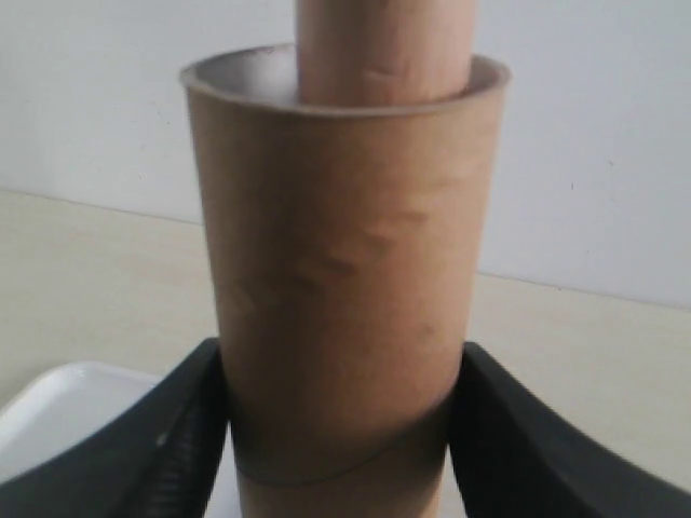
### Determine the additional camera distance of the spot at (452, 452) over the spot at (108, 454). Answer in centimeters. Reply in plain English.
Looks like 3.7 cm.

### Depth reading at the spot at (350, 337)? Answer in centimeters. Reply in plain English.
Close to 8.2 cm.

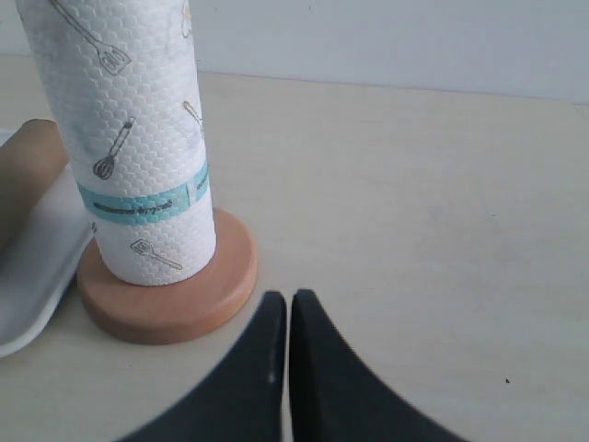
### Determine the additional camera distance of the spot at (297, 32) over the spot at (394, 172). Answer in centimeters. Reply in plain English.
Looks like 13.6 cm.

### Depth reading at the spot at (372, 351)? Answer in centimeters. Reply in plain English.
Close to 30.2 cm.

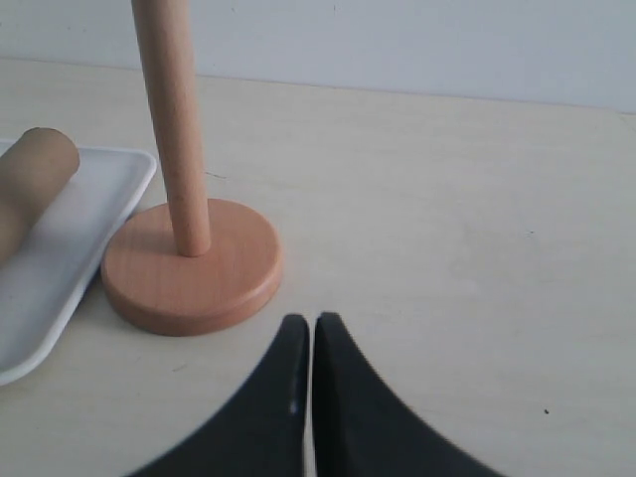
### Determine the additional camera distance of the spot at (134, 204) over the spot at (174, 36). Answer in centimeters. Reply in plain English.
Looks like 16.9 cm.

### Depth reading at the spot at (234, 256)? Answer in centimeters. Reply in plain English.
Close to 35.1 cm.

